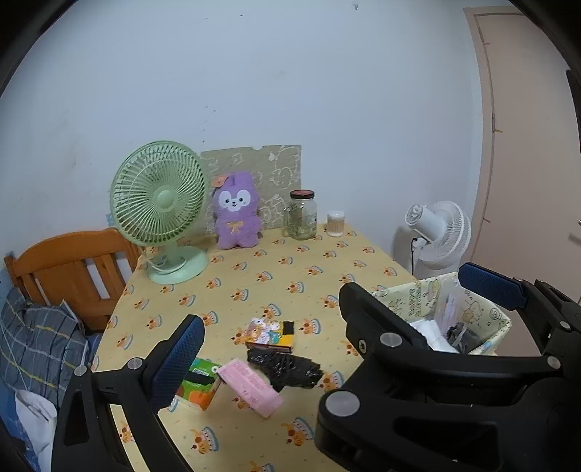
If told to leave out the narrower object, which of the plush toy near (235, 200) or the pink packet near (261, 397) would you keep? the plush toy
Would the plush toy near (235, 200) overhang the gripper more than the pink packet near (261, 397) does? yes
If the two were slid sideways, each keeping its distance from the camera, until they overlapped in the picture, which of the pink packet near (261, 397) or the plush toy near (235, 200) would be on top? the pink packet
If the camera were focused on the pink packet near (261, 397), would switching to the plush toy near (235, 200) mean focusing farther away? yes
